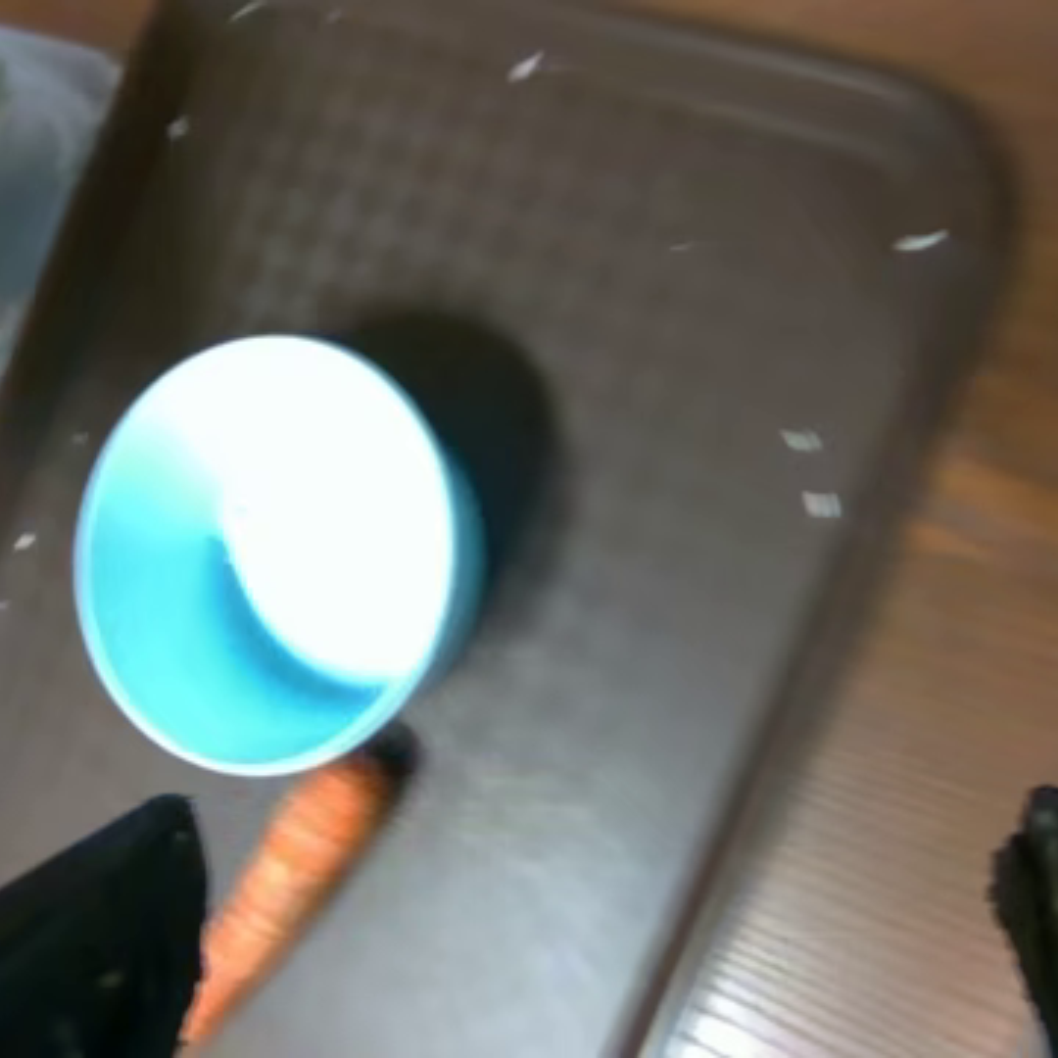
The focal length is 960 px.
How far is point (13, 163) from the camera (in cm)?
34.4
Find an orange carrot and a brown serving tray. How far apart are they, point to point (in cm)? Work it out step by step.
Orange carrot: pixel (327, 812), depth ≈ 27.1 cm
Brown serving tray: pixel (642, 189), depth ≈ 28.4 cm
Difference in the image plane ≈ 20.3 cm
Depth difference = 28.4 - 27.1 = 1.3 cm
Straight-line distance = √(difference in the image plane² + depth difference²) = √(20.3² + 1.3²) = 20.3 cm
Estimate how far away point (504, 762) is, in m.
0.282
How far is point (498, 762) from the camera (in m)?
0.283
